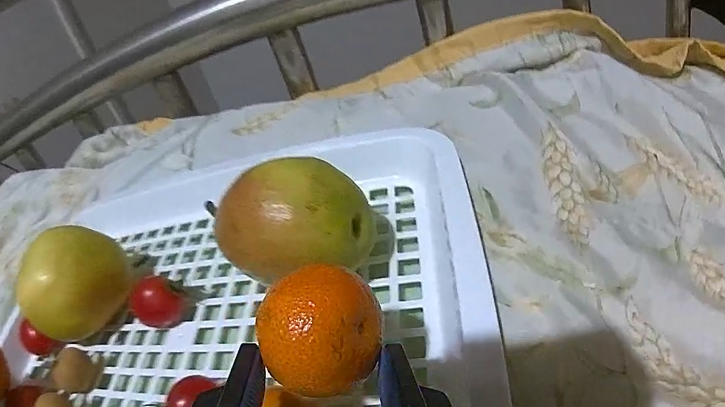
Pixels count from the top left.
Suppose a depth sensor's output is colored so far things are bright and near things are dark. Which of the pear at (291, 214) or the orange at (317, 320) shows up darker?
A) the pear B) the orange
B)
Is `depth(the orange at (317, 320)) - depth(the pear)` positive or negative?
A) negative B) positive
A)
If one arm comes in from the left edge of the photo and another from the right, which arm is nearer to the cloth at (668, 220), right or left?
A) left B) right
B)
On a centred gripper, which side is a bumper pad against the cloth at (668, 220) least needed, left or right?
A) left B) right
A)
